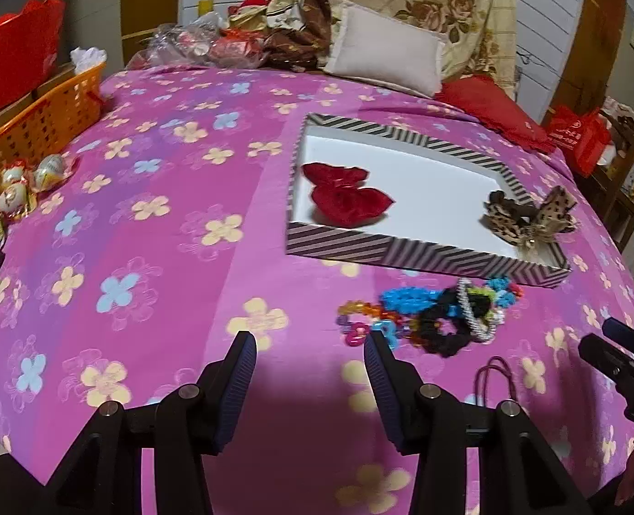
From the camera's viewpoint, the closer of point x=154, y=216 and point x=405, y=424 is point x=405, y=424.
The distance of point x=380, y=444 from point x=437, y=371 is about 7 cm.
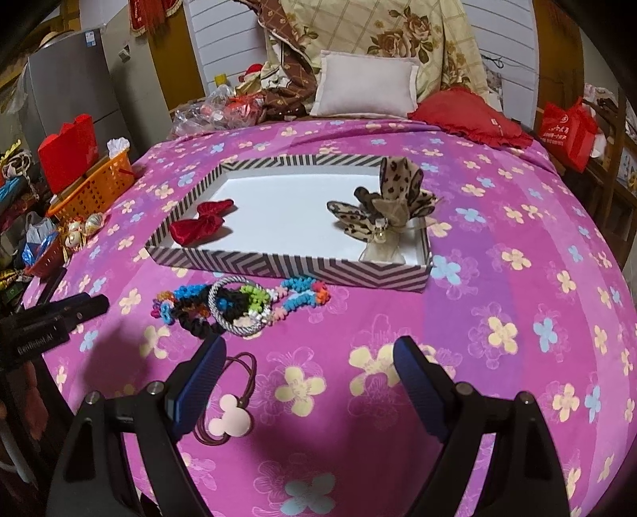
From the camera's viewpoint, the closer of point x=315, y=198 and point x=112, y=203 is point x=315, y=198.
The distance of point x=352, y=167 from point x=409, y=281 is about 23 cm.
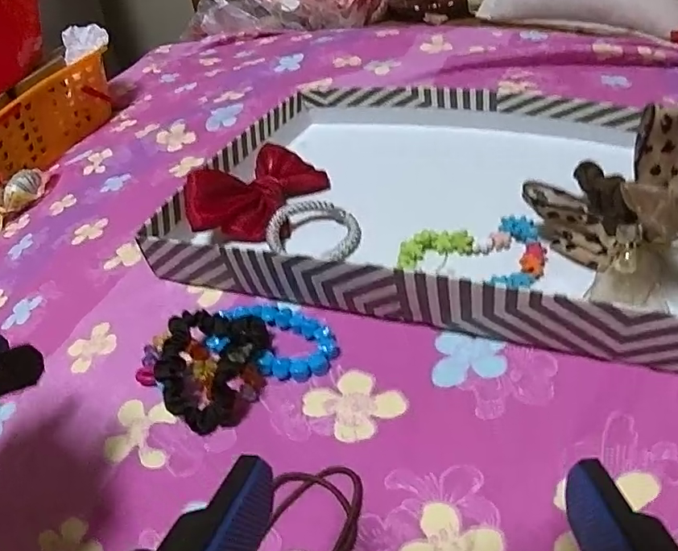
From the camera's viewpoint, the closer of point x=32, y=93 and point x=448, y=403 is point x=448, y=403.
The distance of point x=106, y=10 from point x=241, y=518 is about 209 cm.
